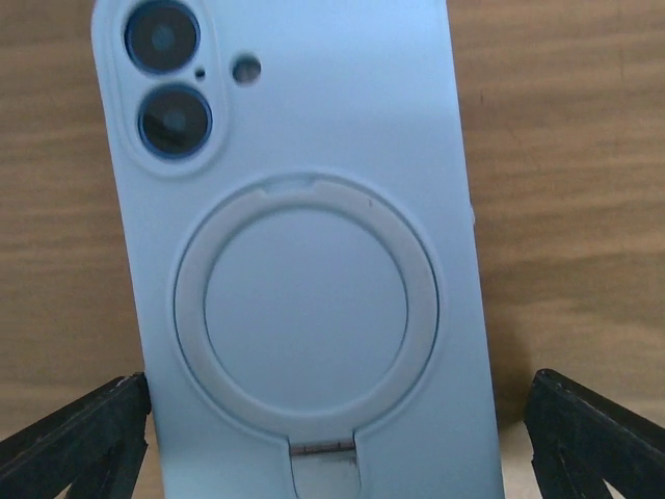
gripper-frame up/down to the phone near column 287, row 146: up 2.2 inches
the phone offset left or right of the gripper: left 0.4 inches
